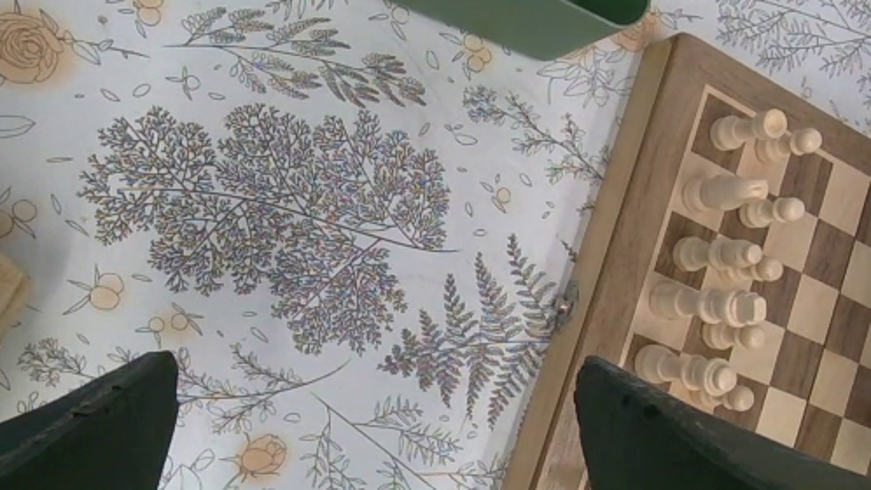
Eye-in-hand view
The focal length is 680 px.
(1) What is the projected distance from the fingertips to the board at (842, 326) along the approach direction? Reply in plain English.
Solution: The gripper's remaining advance to be level with the board at (842, 326) is 13.4 cm.
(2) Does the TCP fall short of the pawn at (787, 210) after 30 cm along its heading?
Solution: no
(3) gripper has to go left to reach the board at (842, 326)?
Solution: no
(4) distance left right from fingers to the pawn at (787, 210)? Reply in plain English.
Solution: Lining my fingers up with the pawn at (787, 210) takes a sideways move of 19.0 cm right.
